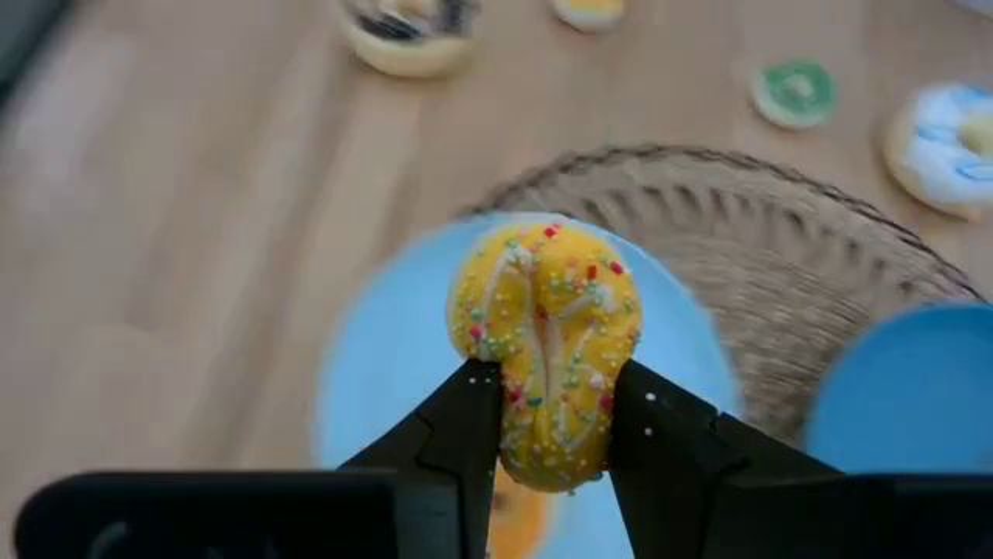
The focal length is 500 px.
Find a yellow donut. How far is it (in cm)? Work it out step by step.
Pixel: (543, 297)
Opposite edges: (508, 226), (604, 460)
Span in the image = √((604 − 508)² + (460 − 226)²) = 253 px
Actual span ≈ 4.5 cm
Depth = focal length × actual span ÷ span in the image = 500 × 4.5 ÷ 253 = 8.9 cm
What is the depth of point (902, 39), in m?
0.35
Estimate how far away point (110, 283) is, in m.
0.24
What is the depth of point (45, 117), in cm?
27.3
